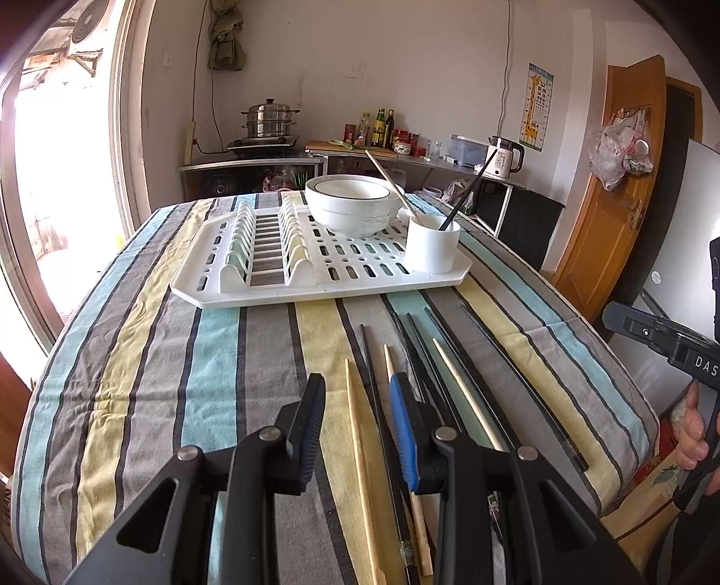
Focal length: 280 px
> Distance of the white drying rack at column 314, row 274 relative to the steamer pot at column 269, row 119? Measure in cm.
110.1 cm
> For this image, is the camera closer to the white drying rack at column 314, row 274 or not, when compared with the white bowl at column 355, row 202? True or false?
true
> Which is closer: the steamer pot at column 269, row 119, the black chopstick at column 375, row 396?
the black chopstick
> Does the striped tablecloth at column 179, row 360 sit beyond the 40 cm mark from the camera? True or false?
false
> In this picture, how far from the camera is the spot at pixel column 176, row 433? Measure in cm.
14.1 cm
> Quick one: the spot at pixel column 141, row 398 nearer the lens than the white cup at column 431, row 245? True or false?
true
